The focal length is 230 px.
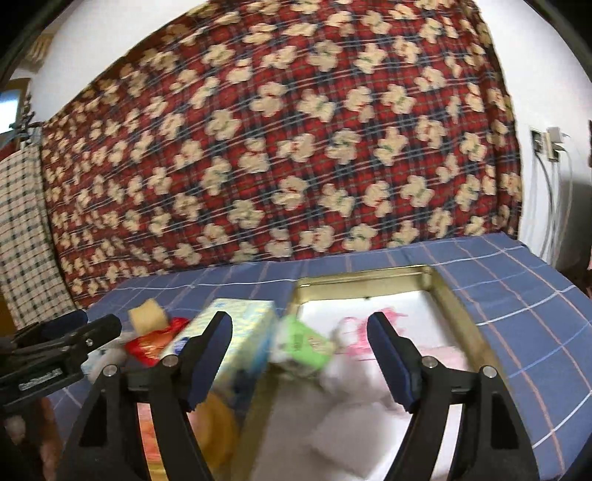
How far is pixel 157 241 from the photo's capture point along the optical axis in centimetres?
53.2

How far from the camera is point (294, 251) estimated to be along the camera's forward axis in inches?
20.81

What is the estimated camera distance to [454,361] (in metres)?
0.14

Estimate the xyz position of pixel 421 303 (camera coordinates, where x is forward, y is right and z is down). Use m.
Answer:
(0.274, 0.168, 0.067)

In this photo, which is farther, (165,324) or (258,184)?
(258,184)

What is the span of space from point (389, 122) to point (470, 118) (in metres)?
0.23

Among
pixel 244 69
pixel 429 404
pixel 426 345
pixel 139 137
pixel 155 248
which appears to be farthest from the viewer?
pixel 155 248

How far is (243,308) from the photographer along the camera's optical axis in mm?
264

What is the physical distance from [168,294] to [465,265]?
2.094 feet

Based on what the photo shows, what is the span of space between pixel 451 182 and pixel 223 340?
540 mm

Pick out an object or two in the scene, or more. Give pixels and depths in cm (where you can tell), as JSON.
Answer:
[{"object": "gold tin", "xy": [449, 296], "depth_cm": 22.3}, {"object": "green packet", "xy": [302, 342], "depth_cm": 18.2}, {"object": "tissue box", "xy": [236, 333]}]

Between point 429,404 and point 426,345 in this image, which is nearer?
point 429,404

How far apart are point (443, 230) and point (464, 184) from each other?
0.421 ft

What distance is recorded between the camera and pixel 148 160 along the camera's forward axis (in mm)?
436

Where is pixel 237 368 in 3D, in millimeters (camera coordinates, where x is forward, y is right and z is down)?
(199, -61, 113)

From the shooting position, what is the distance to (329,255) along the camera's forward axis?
0.52 m

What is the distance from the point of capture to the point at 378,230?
1.607 ft

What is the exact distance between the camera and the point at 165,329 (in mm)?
292
